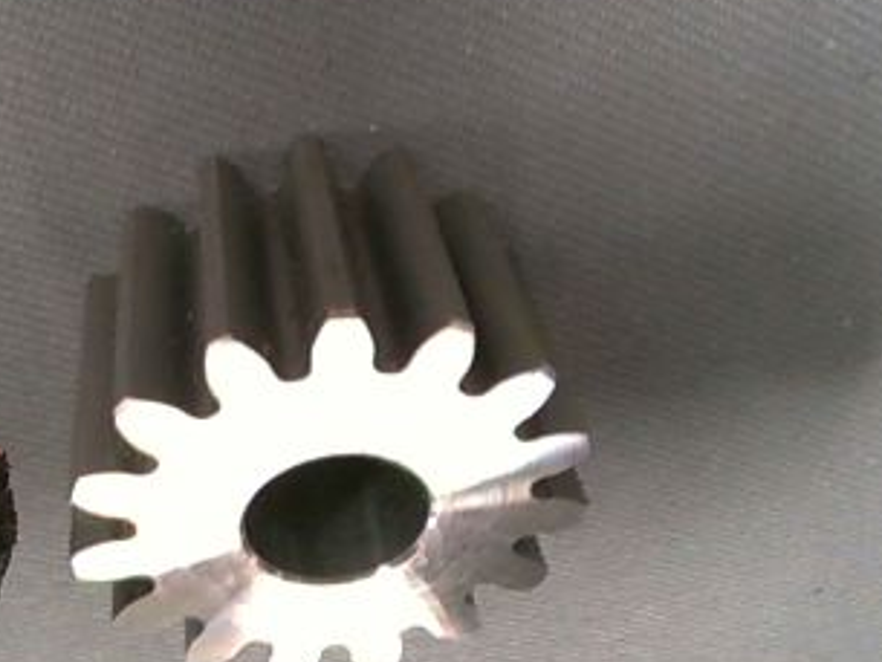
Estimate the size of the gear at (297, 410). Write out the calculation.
Physical size ≈ 3.9 cm
Endpoints: (76, 410), (565, 410)
Apparent size = 565 − 76 = 489 px
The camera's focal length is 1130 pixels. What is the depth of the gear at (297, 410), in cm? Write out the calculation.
Depth = focal length × physical size ÷ apparent size = 1130 × 3.9 ÷ 489 = 9.0 cm
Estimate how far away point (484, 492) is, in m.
0.091
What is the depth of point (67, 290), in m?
0.105
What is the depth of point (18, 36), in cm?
9.0
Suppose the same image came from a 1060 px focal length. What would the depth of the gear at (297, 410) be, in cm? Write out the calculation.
Depth = focal length × physical size ÷ apparent size = 1060 × 3.9 ÷ 489 = 8.5 cm
